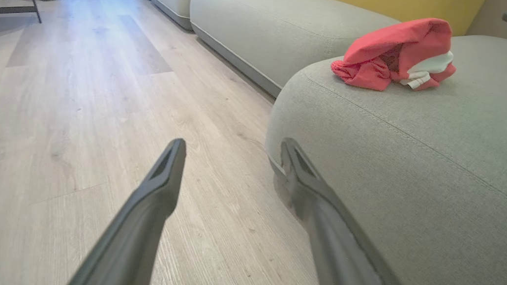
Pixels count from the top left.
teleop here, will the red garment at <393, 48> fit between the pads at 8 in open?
yep
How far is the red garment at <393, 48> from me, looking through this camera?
It's roughly 39.1 cm from the lens.
